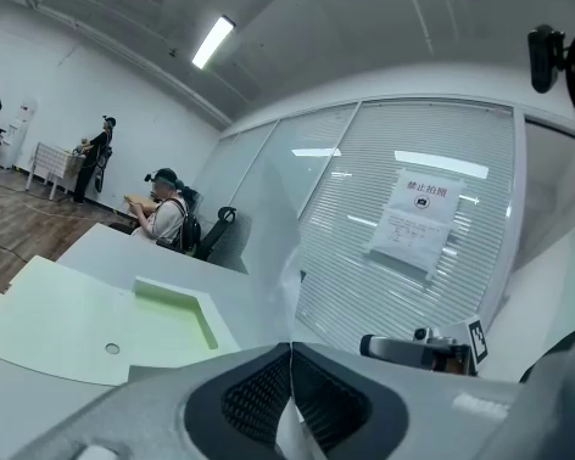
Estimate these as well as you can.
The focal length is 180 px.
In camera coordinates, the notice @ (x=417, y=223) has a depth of 741 mm.
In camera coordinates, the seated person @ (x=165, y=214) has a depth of 1356 mm.
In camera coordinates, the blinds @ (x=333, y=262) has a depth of 965 mm.
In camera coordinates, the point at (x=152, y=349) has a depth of 293 mm.
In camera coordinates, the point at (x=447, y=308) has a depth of 540 mm.
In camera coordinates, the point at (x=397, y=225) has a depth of 798 mm.
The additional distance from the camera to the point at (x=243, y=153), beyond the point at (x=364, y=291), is 1701 mm.
